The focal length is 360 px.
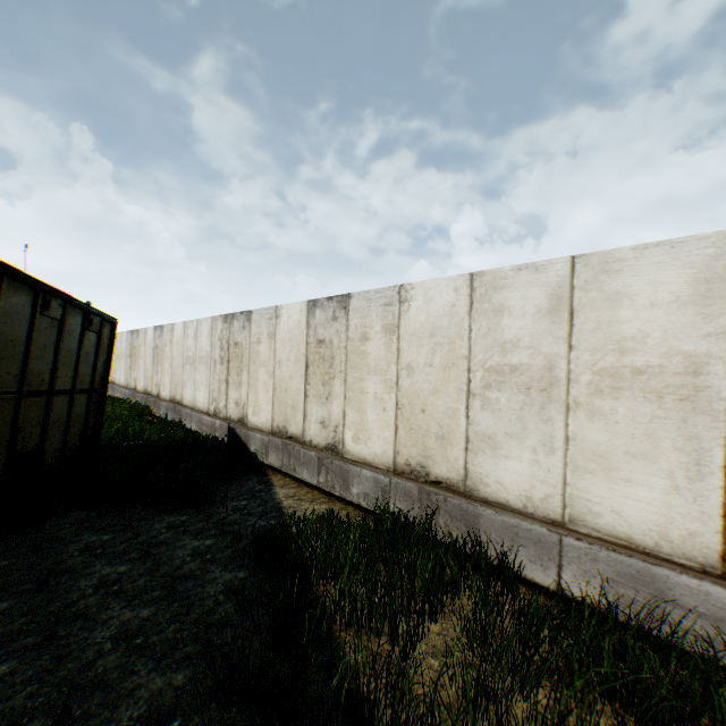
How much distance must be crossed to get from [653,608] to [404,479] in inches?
120

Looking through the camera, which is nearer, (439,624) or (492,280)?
(439,624)

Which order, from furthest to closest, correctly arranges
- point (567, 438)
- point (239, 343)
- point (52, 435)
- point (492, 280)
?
point (239, 343) > point (52, 435) > point (492, 280) > point (567, 438)

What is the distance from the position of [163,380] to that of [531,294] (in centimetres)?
1398

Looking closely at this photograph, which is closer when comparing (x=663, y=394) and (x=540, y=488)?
(x=663, y=394)

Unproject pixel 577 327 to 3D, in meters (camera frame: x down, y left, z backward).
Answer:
(-0.38, -2.30, -3.88)

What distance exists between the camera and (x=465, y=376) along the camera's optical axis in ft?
15.8

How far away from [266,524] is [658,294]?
5.75m

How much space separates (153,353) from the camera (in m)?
15.3

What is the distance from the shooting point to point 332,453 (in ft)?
22.0

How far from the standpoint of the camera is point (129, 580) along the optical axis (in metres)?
4.09

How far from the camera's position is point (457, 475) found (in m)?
4.85

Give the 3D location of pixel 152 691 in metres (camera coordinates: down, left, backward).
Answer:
(2.49, 1.59, -2.75)

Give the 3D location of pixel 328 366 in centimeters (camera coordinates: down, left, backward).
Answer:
(8, 66, -689)

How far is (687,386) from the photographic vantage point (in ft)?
10.6

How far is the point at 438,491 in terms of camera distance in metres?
5.02

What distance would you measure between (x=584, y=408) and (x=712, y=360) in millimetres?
1093

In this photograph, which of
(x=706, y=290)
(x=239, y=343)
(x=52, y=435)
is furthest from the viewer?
(x=239, y=343)

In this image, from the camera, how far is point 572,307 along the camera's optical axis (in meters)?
3.92

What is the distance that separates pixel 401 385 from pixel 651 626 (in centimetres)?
371

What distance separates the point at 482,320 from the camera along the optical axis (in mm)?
4664

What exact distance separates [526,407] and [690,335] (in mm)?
1611

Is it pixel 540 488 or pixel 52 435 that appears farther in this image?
pixel 52 435
